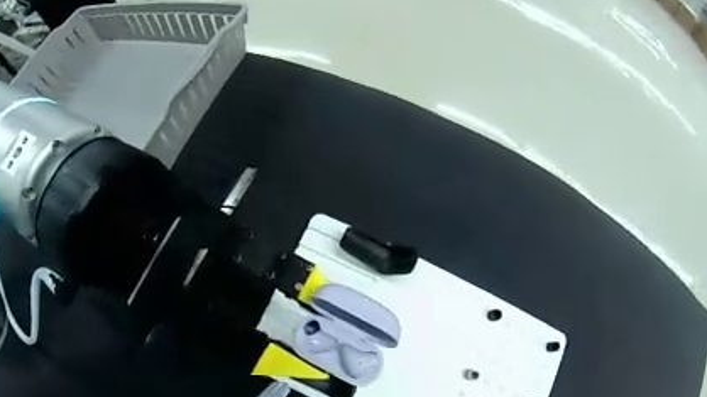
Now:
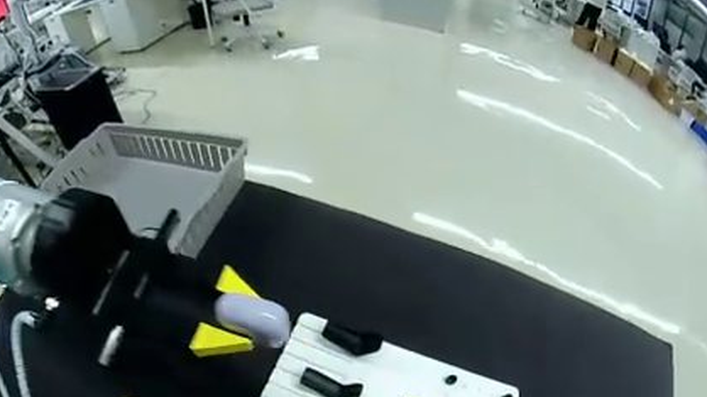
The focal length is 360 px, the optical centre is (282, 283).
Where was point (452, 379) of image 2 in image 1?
[495, 314]
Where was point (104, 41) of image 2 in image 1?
out of view
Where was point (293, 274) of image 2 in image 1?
[308, 164]
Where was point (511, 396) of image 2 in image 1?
[558, 344]
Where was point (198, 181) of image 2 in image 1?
[188, 55]
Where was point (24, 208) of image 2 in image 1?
moved
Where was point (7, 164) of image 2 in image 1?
[2, 72]
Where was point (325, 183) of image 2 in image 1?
[344, 62]
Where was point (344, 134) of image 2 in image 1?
[365, 16]
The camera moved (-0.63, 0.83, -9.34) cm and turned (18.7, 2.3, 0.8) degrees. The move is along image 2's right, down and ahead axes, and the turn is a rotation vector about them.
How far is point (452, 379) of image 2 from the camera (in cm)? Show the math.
Match in image 1: (495, 314)
Lens distortion: too large to triangulate
Estimated depth ≈ 37.3 cm
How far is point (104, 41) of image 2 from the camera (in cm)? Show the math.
Match in image 1: out of view, so can't triangulate
Estimated depth ≈ 329.1 cm
